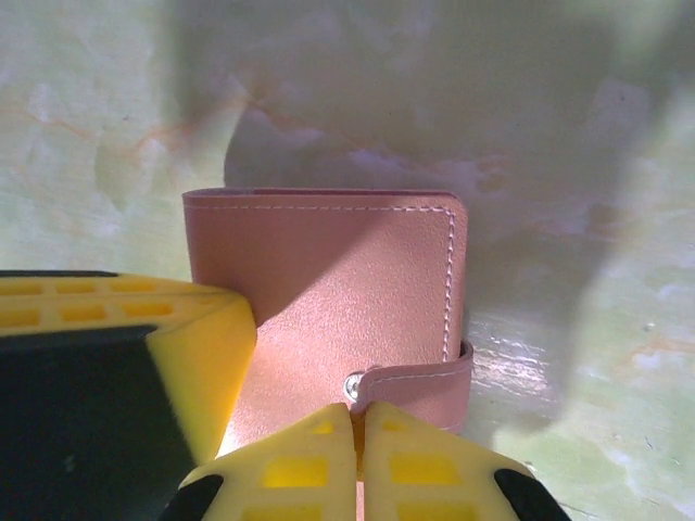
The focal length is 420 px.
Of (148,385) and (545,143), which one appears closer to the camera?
(148,385)

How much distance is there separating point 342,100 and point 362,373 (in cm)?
7.3

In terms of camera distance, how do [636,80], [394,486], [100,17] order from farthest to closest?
[100,17]
[636,80]
[394,486]

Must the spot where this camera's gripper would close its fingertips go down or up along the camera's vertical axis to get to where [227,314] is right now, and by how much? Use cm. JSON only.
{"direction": "up", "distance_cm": 2.4}

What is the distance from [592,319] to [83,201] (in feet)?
0.52

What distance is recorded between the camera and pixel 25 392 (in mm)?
65

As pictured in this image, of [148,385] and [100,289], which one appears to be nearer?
[148,385]

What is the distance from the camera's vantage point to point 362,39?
10.6 cm

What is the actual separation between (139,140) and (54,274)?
4.6cm

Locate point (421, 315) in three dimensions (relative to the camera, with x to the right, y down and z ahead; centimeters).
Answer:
(1.8, 1.4, 10.6)

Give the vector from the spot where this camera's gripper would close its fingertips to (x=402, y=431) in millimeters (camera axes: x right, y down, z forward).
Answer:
(8, -5, -16)

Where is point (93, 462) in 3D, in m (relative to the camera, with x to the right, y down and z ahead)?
(-0.045, 0.036, 0.074)

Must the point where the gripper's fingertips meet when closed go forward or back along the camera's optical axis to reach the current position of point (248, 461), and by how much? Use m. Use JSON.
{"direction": "back", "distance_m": 0.025}

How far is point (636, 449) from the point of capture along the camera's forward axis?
0.12 metres

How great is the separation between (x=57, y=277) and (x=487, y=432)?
12.9 centimetres

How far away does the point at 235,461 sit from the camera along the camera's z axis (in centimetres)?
6.7

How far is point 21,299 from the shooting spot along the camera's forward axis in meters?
0.09

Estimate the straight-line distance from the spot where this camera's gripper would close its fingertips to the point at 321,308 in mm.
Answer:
32

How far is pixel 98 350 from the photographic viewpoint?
7.2 cm

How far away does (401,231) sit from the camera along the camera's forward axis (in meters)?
0.10

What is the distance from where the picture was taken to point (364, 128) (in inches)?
4.41

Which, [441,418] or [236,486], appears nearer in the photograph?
[236,486]

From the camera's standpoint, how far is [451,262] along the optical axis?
0.10 m

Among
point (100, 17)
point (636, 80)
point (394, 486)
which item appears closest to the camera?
point (394, 486)

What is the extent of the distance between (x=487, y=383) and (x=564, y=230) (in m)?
0.05

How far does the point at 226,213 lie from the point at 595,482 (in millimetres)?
135

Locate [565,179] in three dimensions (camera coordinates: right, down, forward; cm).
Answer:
(5.4, -2.0, 10.5)
